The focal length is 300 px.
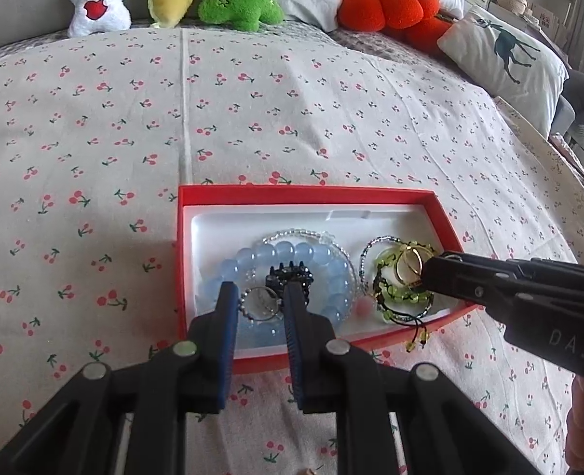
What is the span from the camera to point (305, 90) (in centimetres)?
30.6

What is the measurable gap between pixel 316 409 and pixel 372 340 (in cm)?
6.9

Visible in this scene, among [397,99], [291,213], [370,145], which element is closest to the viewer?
[291,213]

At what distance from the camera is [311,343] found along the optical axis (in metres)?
0.086

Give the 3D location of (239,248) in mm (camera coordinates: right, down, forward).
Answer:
(-28, 6, 157)

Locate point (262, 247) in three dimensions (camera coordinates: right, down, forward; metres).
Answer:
(-0.015, 0.005, 0.155)

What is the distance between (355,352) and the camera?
0.079 metres

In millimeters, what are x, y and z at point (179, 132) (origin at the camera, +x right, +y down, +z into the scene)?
(-102, -96, 246)

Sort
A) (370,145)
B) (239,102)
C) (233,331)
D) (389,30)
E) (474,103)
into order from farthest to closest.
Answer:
(389,30), (474,103), (370,145), (239,102), (233,331)

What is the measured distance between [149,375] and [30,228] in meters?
0.178

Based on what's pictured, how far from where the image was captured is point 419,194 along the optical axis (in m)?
0.200

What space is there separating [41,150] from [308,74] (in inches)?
12.14

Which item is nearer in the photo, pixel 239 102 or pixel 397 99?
pixel 239 102

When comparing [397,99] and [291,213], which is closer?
[291,213]

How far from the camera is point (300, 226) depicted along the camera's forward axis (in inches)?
6.90

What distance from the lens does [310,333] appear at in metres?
0.091

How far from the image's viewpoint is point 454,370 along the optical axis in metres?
0.182

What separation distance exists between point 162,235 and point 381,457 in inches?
7.08

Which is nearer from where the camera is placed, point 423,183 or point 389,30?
point 423,183

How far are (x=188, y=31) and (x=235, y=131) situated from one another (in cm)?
19.9

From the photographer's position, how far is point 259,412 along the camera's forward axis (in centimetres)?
14.3

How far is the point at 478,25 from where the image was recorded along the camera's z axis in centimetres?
56.1

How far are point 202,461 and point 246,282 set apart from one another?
100mm
